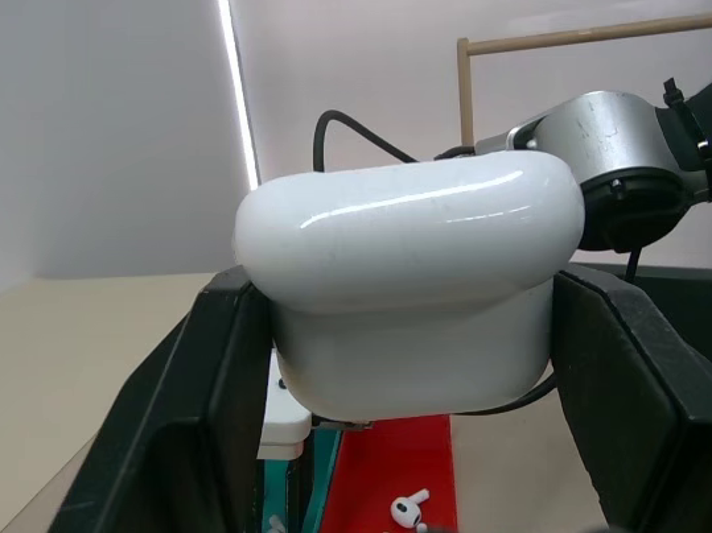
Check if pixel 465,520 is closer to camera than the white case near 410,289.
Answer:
No.
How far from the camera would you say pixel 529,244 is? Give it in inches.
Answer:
3.0
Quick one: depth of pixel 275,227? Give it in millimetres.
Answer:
76
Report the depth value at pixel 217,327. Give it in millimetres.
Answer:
75
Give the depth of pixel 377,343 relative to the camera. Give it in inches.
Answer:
3.6
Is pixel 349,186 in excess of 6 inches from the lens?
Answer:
No.
